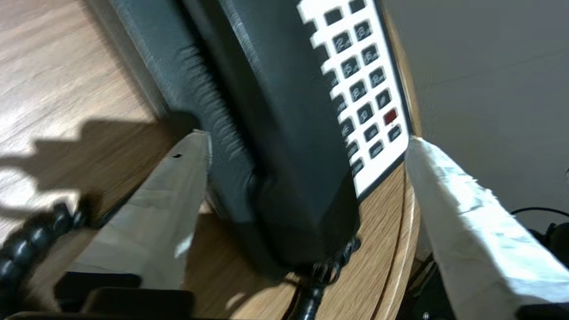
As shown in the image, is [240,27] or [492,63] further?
[492,63]

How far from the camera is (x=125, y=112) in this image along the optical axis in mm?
171

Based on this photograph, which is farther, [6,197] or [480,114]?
[480,114]

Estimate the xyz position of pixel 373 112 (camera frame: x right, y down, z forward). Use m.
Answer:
(0.058, -0.031, 0.214)

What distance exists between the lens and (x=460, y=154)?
84.5 centimetres

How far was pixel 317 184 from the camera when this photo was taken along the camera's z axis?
15.3 centimetres

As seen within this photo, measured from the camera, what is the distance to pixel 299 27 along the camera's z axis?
13.9 cm

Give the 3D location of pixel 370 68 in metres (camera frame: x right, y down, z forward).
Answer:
(0.055, -0.059, 0.210)

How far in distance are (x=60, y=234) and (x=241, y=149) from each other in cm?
9.3

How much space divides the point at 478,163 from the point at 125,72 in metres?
0.877

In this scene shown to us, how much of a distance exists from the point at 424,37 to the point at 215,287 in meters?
0.724

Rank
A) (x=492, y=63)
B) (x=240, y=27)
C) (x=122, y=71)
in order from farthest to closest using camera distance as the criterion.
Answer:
(x=492, y=63), (x=122, y=71), (x=240, y=27)

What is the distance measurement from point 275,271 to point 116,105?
12.6cm

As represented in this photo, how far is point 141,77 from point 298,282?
0.530 ft

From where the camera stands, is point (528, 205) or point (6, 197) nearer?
point (6, 197)

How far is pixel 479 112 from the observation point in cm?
74.2

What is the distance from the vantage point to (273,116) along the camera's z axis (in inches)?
5.34

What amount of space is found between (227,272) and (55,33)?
16.1 centimetres

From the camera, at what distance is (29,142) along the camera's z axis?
0.486ft

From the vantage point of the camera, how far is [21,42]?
5.88 inches

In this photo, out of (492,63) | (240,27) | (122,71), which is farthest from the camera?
(492,63)

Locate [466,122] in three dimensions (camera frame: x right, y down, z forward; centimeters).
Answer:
(43.7, -9.0, 78.3)

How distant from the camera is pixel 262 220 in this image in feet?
0.566
